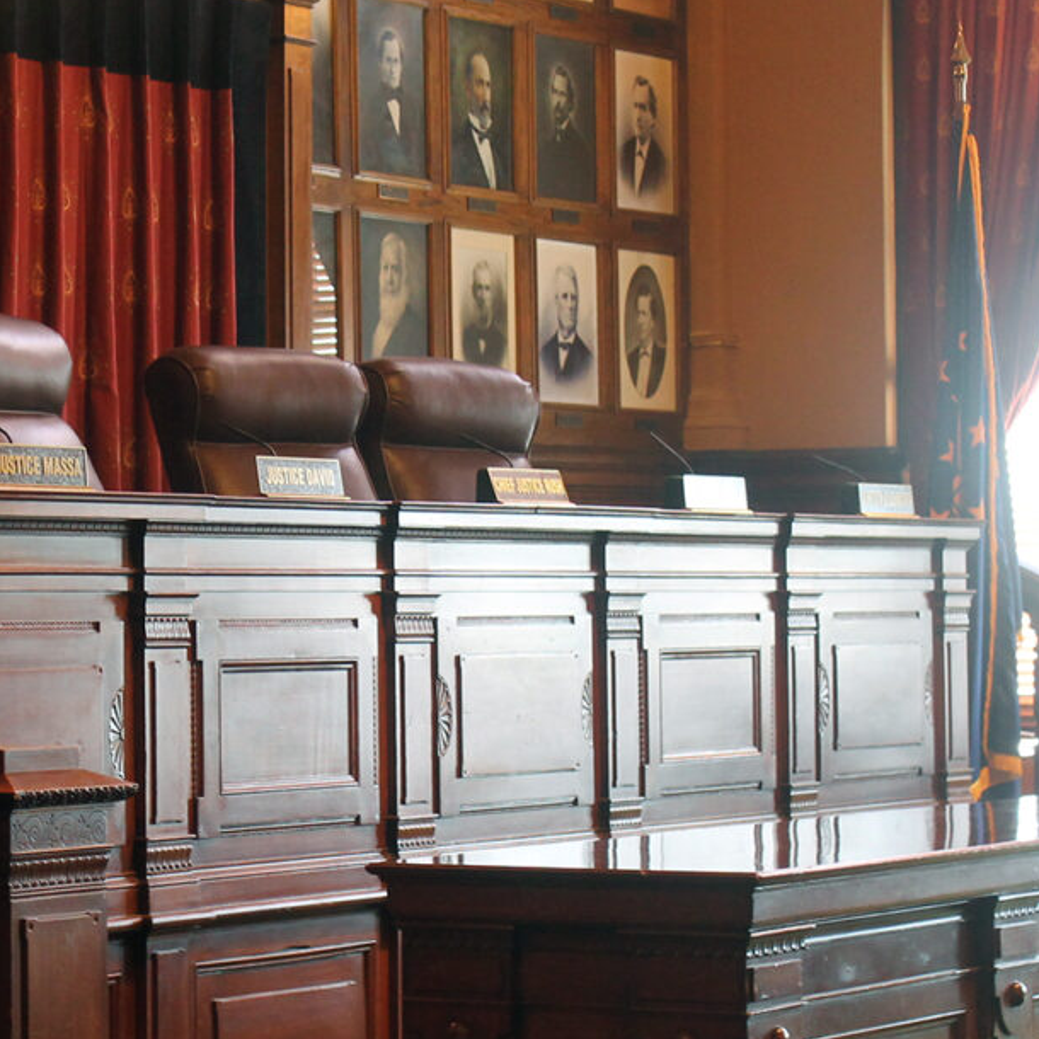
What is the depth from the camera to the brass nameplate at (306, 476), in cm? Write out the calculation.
Opposite edges: (257, 475), (343, 477)
Physical size parallel to the image plane ≈ 19.5 cm
Size in the image = sqrt((343 - 257)^2 + (477 - 475)^2) = 86 px
Focal length ≈ 2570 px
Distance = focal length * physical size / size in the image = 2570 * 19.5 / 86 = 582.7 cm
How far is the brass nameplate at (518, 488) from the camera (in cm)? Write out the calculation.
Opposite edges: (477, 486), (565, 486)
Physical size parallel to the image plane ≈ 21.3 cm
Size in the image = 565 - 477 = 88 px
Distance = focal length * physical size / size in the image = 2570 * 21.3 / 88 = 622.1 cm
